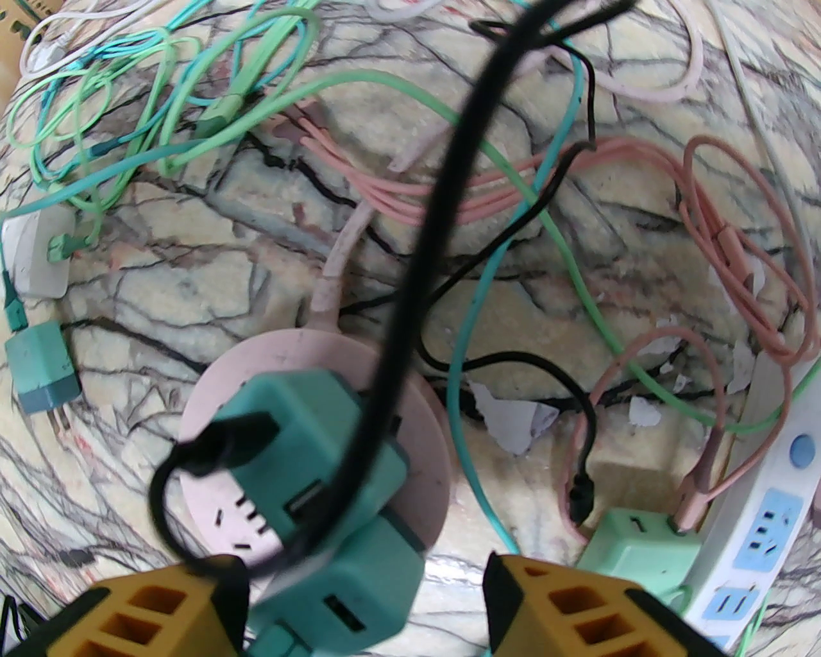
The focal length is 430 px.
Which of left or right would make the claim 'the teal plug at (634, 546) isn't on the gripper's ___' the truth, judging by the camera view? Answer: Left
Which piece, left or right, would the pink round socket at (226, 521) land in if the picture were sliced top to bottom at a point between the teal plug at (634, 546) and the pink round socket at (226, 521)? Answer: Left
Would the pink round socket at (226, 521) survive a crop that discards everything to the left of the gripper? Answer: No
